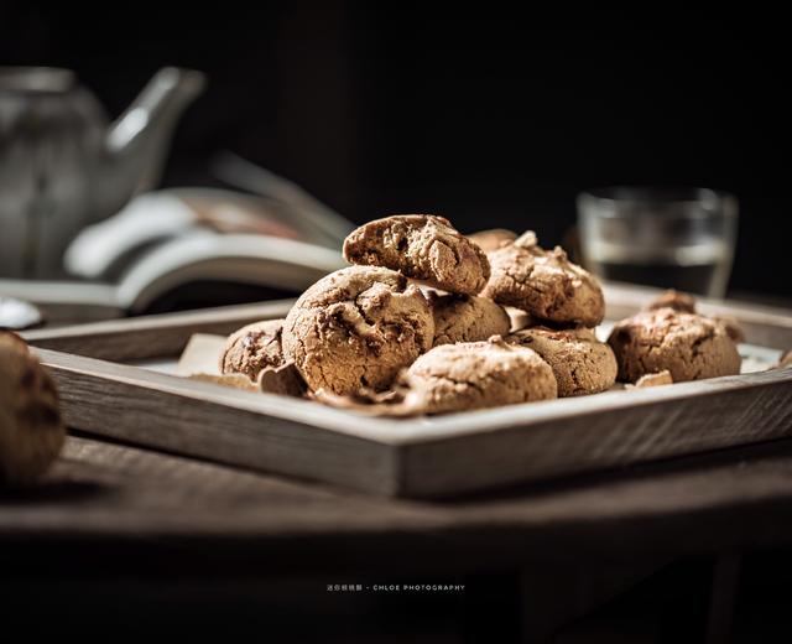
Please identify which of the glass of water @ (660, 237) and the pile of cookie @ (465, 326) is nearest the camera. Answer: pile of cookie
Please identify which of the round cookie @ (477, 377) and the teapot spout @ (150, 128) is nearest the camera. Answer: round cookie
Please identify which of the spot at pixel (394, 301) and the spot at pixel (111, 554) is nearest the camera. Answer: spot at pixel (111, 554)
What's the camera depth reading for the spot at pixel (456, 268)? Report lengths in millimetres. Digits only. Answer: 592
Depth estimate for the spot at pixel (561, 422), please. Report lengths in millimetres. Digits only. Answer: 533
Estimate the real-world distance between the glass of water @ (660, 237) and the teapot spout @ (150, 128). Report lengths in millimetres. Digits only. Answer: 278
